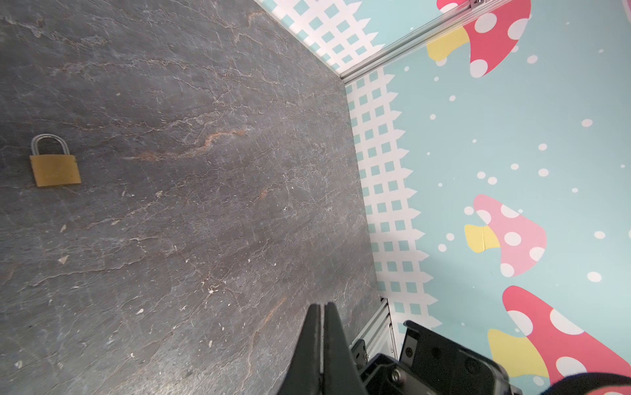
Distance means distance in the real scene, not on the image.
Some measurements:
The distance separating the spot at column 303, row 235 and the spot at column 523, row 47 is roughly sixty-eight centimetres.
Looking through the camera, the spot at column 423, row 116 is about sixty-seven centimetres away.
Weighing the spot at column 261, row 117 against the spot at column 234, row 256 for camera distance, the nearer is the spot at column 234, row 256.
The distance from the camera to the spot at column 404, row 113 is seventy centimetres.
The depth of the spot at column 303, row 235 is forty-four centimetres.
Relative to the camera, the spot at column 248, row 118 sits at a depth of thirty-eight centimetres.
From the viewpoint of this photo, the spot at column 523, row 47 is fifty-four centimetres away.
